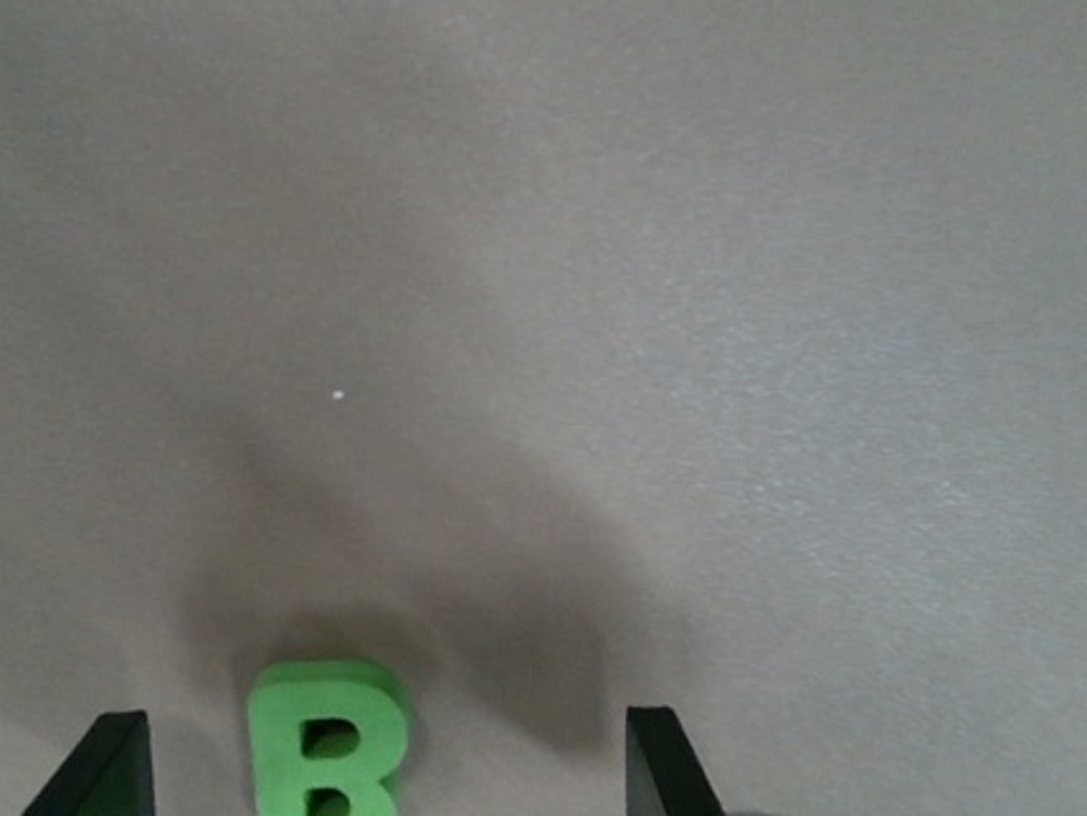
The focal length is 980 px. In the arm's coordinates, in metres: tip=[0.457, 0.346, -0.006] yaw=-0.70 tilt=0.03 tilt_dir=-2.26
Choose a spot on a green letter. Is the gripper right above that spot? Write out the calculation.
Green letter: pixel (325, 720)
Spot straight below the gripper: (387, 741)
Error right in the picture ≈ -0.010 m
Error up in the picture ≈ 0.005 m
Picture right, in the arm's axes = (cos(yaw), sin(yaw)) = (cos(-0.70), sin(-0.70)) = (0.765, -0.644)
Picture up, in the arm's axes = (-sin(yaw), cos(yaw)) = (0.644, 0.765)
Move = error right × picture right + error up × picture up = -0.010 × (0.765, -0.644) + 0.005 × (0.644, 0.765) = (-0.004, 0.010) m
New position = tip + move = (0.457, 0.346) + (-0.004, 0.010) = (0.453, 0.356) m
Distance to move = √((-0.004)² + 0.010²) = 0.011 m
Lined up (within 0.02 m)? 0.011 < 0.02, so yes
